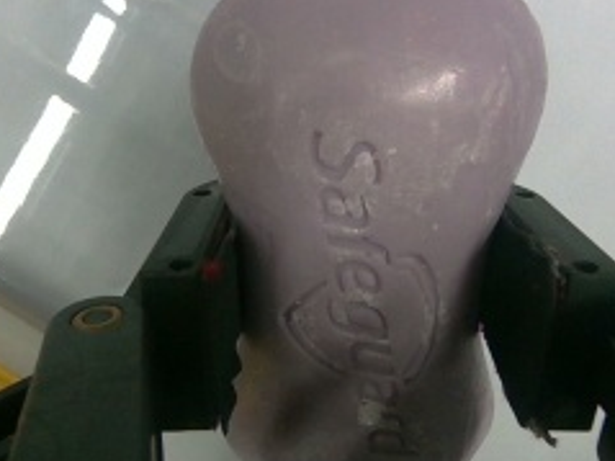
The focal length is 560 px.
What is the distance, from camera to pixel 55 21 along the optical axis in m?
0.136

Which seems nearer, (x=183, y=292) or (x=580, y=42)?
(x=183, y=292)

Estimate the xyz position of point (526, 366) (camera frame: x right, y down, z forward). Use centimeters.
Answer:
(3.0, 1.9, 7.8)

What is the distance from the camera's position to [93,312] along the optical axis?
7.1cm

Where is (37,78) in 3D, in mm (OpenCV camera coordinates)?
(-68, -38, 139)

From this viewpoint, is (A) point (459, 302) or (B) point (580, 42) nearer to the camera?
(A) point (459, 302)

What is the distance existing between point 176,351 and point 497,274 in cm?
4.9

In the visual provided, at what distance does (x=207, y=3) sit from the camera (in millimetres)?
136

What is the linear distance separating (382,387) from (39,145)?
0.108 m

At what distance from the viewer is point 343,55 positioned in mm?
69

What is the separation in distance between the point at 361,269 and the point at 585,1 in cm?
10.5

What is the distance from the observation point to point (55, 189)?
143 millimetres

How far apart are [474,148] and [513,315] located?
0.027 metres

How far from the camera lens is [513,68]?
0.236 ft

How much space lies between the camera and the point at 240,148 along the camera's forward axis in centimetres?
7.5

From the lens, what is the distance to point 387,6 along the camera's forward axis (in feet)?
0.232

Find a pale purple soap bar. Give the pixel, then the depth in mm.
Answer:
(366, 217), 74 mm
